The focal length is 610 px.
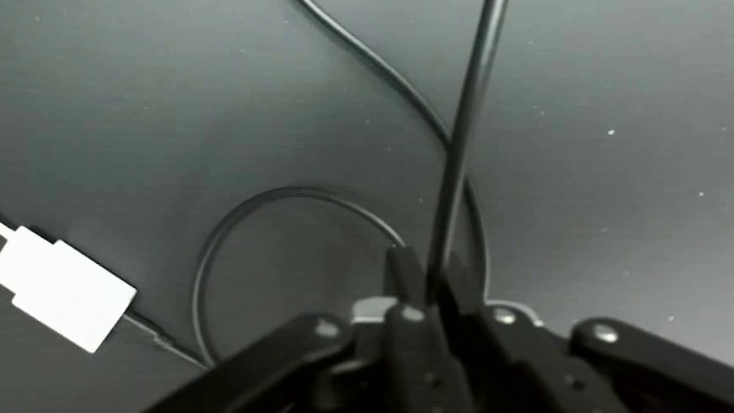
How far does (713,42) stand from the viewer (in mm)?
307

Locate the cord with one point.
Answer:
(480, 59)

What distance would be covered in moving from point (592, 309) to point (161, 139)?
250 mm

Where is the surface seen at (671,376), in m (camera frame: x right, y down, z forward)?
(0.053, 0.030, 0.111)

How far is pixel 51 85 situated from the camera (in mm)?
290

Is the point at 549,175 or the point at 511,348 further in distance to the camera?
the point at 549,175

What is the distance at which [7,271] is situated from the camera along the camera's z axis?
31.3 cm

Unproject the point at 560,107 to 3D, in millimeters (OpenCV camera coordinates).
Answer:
(94, -48, 313)

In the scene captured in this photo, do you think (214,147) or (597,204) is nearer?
(214,147)

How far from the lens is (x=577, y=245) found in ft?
1.112

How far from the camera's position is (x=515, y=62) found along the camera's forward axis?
0.304 meters

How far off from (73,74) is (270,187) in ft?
0.363

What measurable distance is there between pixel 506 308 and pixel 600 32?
21.3 cm

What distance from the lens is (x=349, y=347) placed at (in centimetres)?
11.8

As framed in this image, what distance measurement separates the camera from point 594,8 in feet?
0.979

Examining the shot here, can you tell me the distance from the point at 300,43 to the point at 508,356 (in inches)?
8.53

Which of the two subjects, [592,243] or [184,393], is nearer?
[184,393]

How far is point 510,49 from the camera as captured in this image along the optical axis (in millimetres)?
302

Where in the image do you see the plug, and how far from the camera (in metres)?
[62,288], 0.318 metres
